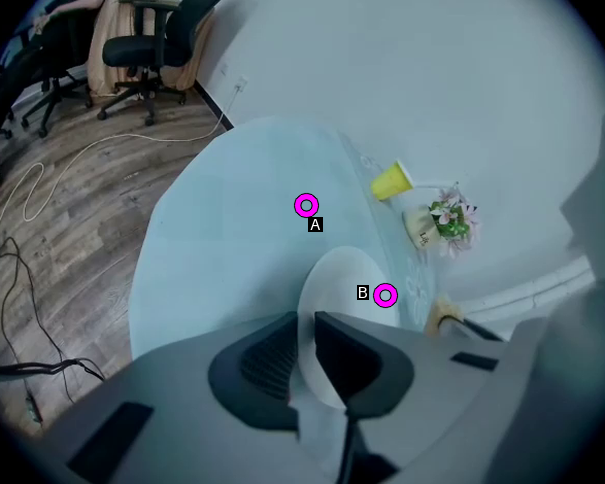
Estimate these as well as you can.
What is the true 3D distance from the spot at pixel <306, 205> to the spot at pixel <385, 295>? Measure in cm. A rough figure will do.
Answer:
15 cm
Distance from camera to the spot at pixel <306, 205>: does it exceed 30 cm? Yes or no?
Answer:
no
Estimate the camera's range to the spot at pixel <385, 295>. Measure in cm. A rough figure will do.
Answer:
18 cm
